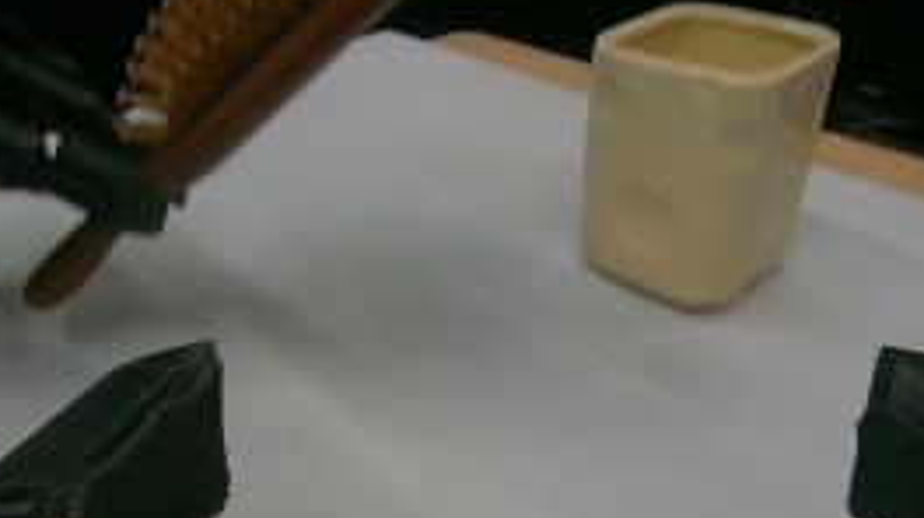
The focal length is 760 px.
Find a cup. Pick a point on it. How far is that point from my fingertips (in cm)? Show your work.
Where the fingertips would meet: at (520, 386), depth: about 11.2 cm
Cup: at (701, 218), depth: about 31.2 cm
Ahead = object depth - fingertip depth = 31.2 - 11.2 = 20.0 cm
Right of the fingertips: about 9.0 cm
Down from the fingertips: about -5.7 cm
Distance = sqrt(ahead^2 + right^2 + down^2) = sqrt(20.0^2 + 9.0^2 + (-5.7)^2) = 22.7 cm
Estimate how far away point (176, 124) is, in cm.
26.0
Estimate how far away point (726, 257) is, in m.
0.323
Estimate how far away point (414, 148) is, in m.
0.496
